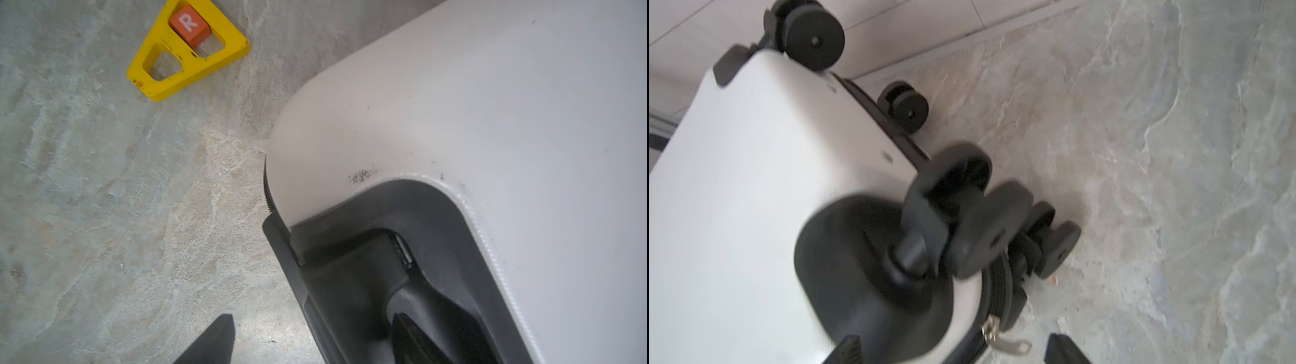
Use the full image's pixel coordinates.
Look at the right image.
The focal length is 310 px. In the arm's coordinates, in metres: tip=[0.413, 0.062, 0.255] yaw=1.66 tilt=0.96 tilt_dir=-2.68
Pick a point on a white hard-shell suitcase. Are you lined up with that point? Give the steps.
White hard-shell suitcase: at (712, 211)
Where the gripper would land if lowered vertically: (1079, 322)
Offset right in the picture ≈ -0.196 m
Offset up in the picture ≈ 0.065 m
Picture right, in the arm's axes = (cos(yaw), sin(yaw)) = (cos(1.66), sin(1.66)) = (-0.089, 0.996)
Picture up, in the arm's axes = (-sin(yaw), cos(yaw)) = (-0.996, -0.089)
Move = offset right * picture right + offset up * picture up = -0.196 * (-0.089, 0.996) + 0.065 * (-0.996, -0.089) = (-0.047, -0.201) m
Target = tip + move = (0.413, 0.062) + (-0.047, -0.201) = (0.366, -0.139) m
Length of the move = sqrt((-0.047)^2 + (-0.201)^2) = 0.206 m
Lined up (within 0.02 m)? 0.206 >= 0.02, so no
